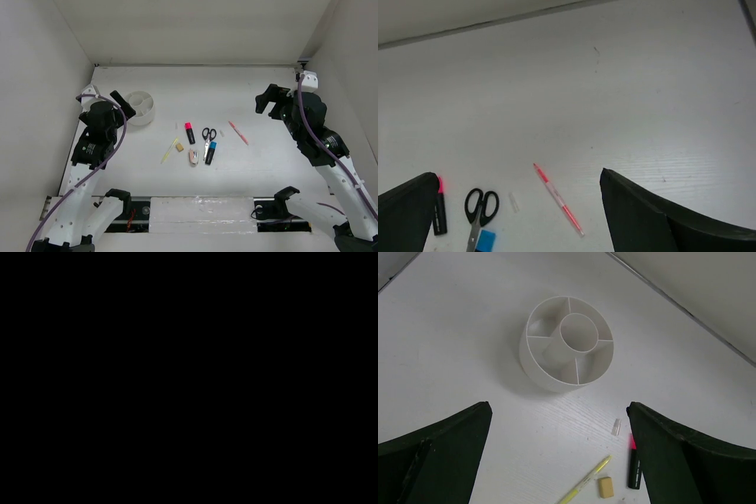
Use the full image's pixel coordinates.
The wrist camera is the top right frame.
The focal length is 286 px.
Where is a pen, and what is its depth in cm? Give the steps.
Location: (558, 199)
Edges: (534, 163), (582, 235)
Apparent size = √((582 - 534)² + (235 - 163)²) = 87 px
True size ≈ 14.3 cm
Distance = focal length × true size / apparent size = 286 × 14.3 / 87 = 47.0 cm
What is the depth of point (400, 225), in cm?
10.7
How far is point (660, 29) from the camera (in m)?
0.541
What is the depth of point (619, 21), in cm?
57.4
